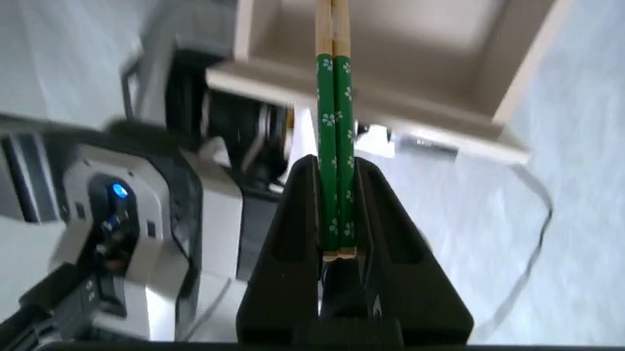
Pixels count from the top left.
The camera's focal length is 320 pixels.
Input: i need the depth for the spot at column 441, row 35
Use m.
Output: Close to 0.48 m.
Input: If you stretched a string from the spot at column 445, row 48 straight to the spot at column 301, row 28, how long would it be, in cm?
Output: Roughly 22 cm in a straight line.
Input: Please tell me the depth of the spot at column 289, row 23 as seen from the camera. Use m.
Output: Close to 0.51 m.
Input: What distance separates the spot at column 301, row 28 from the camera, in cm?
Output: Roughly 50 cm from the viewpoint.
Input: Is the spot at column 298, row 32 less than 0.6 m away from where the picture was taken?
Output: yes
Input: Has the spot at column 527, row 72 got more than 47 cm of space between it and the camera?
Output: no
